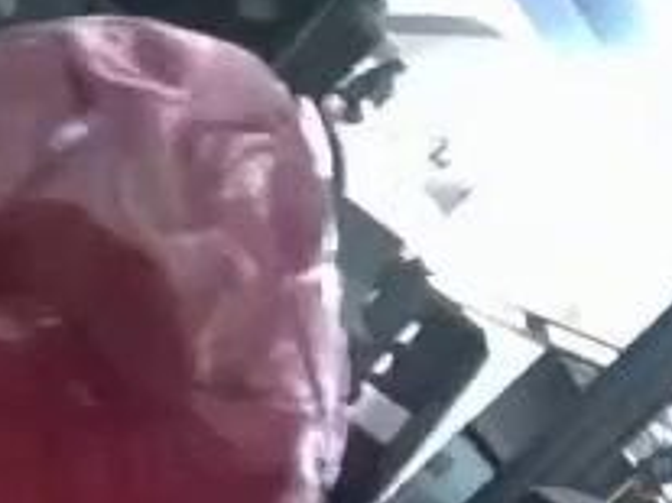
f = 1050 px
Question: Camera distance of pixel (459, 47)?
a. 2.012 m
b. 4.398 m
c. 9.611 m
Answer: b.

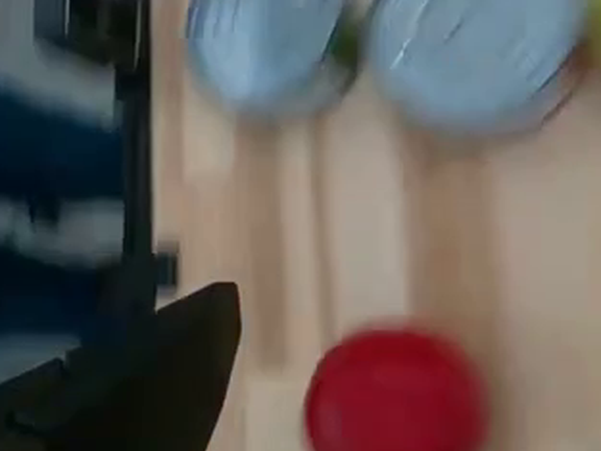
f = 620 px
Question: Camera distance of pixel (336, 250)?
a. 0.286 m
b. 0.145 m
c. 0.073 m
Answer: a.

